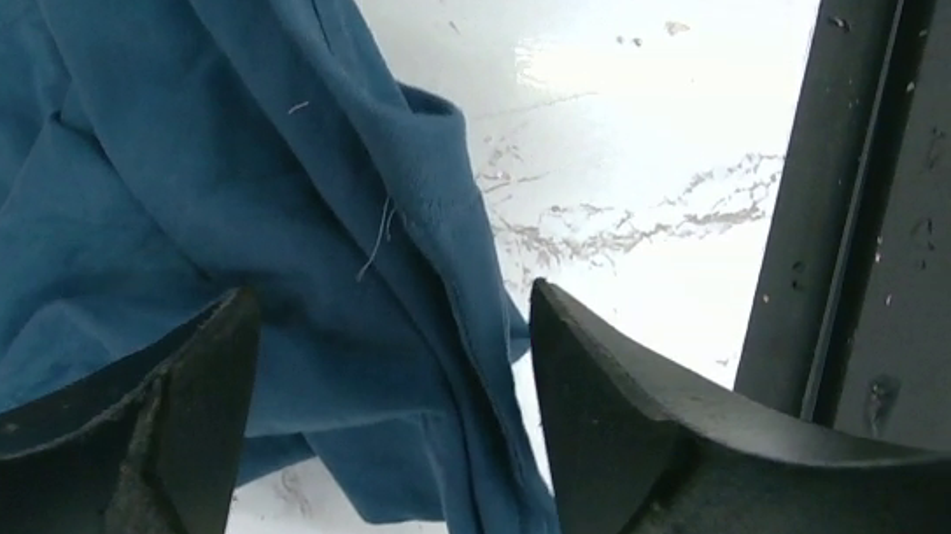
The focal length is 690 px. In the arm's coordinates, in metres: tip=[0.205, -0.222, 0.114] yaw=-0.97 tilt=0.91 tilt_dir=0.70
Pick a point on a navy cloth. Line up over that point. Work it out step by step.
Navy cloth: pixel (158, 118)
Spot straight below the gripper: (412, 288)
Offset right in the picture ≈ -0.078 m
Offset up in the picture ≈ 0.051 m
Picture right, in the arm's axes = (cos(yaw), sin(yaw)) = (cos(-0.97), sin(-0.97)) = (0.565, -0.825)
Picture up, in the arm's axes = (-sin(yaw), cos(yaw)) = (0.825, 0.565)
Move = offset right × picture right + offset up × picture up = -0.078 × (0.565, -0.825) + 0.051 × (0.825, 0.565) = (-0.002, 0.093) m
New position = tip + move = (0.205, -0.222) + (-0.002, 0.093) = (0.203, -0.129) m
Length of the move = √((-0.002)² + 0.093²) = 0.093 m
Lined up already (within 0.02 m)? 0.093 ≥ 0.02, so no
